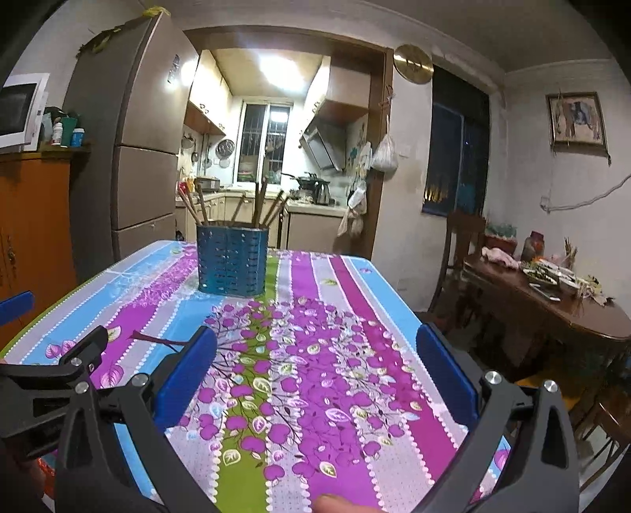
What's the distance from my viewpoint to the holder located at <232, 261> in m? about 0.458 meters
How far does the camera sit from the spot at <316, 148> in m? about 2.673 meters
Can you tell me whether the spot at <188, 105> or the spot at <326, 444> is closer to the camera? the spot at <326, 444>
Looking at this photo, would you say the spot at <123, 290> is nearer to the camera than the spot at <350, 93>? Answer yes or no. yes
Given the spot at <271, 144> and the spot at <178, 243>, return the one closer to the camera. the spot at <178, 243>
